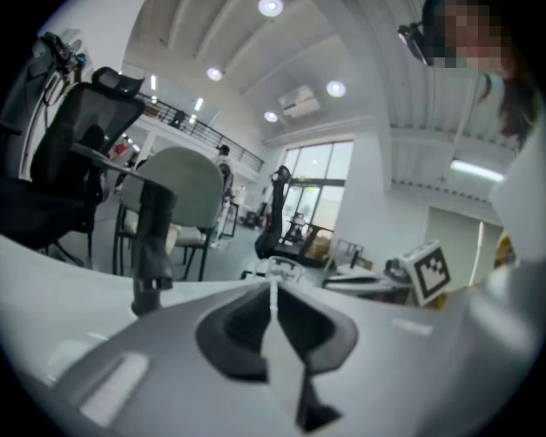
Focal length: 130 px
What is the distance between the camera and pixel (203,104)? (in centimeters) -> 405
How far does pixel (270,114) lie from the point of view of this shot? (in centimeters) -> 451
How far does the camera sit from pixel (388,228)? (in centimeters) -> 255
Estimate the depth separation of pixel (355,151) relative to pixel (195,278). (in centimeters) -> 254
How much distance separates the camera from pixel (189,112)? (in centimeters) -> 394
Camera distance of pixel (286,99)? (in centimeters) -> 374
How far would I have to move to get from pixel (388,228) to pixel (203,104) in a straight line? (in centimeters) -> 773
